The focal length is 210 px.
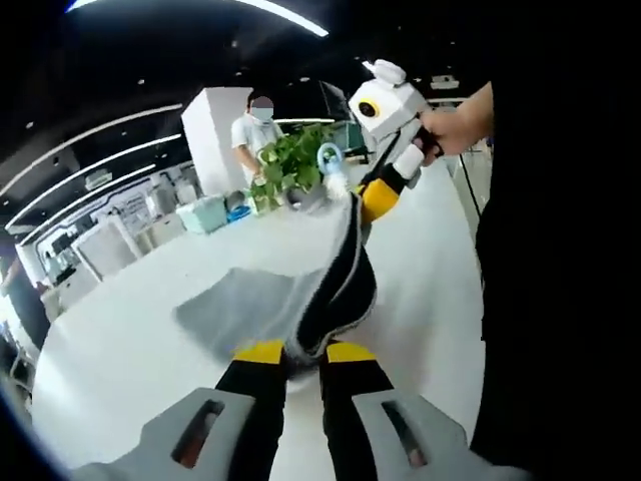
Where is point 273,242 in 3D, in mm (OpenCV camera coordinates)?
(-95, -5, 539)

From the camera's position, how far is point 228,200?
0.880 meters

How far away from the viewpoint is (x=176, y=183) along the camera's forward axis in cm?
559.9

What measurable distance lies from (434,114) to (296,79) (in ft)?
14.302

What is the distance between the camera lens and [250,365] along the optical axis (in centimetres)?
7.8

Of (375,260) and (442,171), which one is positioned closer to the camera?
(375,260)

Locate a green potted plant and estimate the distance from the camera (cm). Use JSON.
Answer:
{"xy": [290, 166], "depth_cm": 72.4}

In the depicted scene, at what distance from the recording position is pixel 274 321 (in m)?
0.254

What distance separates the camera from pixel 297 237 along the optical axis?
0.522 meters

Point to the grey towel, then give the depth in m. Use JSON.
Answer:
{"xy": [266, 300], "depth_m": 0.306}

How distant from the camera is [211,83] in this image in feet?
8.344

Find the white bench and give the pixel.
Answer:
[120, 350]

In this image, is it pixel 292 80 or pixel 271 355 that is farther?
pixel 292 80

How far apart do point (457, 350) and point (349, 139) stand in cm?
190.9

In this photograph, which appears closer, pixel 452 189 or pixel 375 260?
pixel 375 260

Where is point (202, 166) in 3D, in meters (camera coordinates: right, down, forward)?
(-1.957, -1.394, 3.317)

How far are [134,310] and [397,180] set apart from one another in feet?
1.888

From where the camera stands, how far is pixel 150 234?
2095mm

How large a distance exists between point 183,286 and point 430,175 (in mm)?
1060

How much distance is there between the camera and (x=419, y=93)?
0.174 metres

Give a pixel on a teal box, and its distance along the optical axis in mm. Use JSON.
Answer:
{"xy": [206, 212], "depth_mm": 793}
